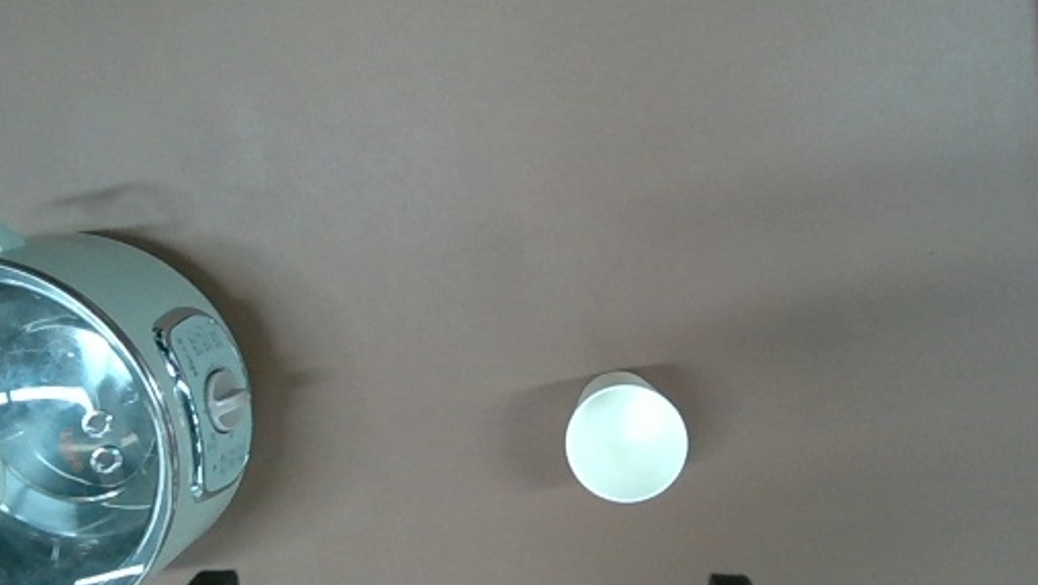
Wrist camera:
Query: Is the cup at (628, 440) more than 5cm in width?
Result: yes
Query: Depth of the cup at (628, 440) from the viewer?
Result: 499mm
